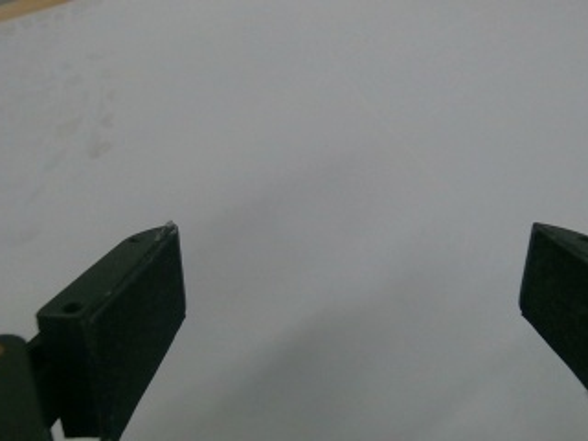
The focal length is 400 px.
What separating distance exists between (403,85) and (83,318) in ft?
0.661

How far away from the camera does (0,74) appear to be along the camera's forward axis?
261 millimetres

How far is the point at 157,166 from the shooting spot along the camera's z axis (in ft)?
0.650

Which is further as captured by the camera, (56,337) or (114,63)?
(114,63)

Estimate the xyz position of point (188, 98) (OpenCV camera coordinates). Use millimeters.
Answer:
(-60, -69, 228)

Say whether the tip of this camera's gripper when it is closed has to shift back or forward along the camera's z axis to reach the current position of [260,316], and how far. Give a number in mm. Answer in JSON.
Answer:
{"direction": "forward", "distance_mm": 34}

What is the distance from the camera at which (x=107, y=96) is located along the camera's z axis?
9.31 inches

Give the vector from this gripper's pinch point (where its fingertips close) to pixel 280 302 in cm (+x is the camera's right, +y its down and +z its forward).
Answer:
(-1.9, 2.3, 3.6)

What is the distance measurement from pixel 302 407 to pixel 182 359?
4.5 centimetres

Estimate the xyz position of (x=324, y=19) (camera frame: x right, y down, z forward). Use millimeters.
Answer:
(21, -135, 266)

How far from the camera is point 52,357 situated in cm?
6.4

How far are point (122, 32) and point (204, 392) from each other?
0.253m

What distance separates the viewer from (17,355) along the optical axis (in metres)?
0.063

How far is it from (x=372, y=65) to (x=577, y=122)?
11.1 cm

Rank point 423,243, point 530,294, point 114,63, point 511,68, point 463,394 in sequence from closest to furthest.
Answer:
point 530,294, point 463,394, point 423,243, point 511,68, point 114,63

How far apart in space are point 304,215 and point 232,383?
0.072 m

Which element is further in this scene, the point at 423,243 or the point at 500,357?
the point at 423,243

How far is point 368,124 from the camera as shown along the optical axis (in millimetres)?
202

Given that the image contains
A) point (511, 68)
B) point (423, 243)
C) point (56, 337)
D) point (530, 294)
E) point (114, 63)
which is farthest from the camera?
point (114, 63)

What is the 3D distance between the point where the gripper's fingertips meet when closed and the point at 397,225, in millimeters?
59

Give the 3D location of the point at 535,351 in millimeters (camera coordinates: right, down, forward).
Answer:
(81, 44, 129)

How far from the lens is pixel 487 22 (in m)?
0.246

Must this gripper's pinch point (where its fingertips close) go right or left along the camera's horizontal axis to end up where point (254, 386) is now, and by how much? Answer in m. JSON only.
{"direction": "left", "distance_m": 0.027}

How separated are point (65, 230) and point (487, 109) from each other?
211mm

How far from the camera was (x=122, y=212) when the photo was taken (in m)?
0.183

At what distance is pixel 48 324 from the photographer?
63 mm

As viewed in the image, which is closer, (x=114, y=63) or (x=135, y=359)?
(x=135, y=359)
